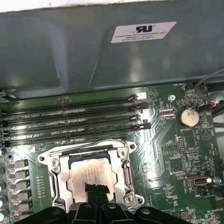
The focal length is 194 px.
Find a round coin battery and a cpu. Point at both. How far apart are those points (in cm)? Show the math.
Round coin battery: pixel (189, 117), depth: about 20.8 cm
Cpu: pixel (90, 175), depth: about 19.3 cm
Offset in the image plane: about 12.3 cm
Depth offset = 20.8 - 19.3 = 1.5 cm
Straight-line distance = sqrt(offset in the image plane^2 + depth offset^2) = sqrt(12.3^2 + 1.5^2) = 12.4 cm
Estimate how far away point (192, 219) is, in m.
0.204
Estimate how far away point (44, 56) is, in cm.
12.0
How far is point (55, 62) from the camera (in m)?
0.129
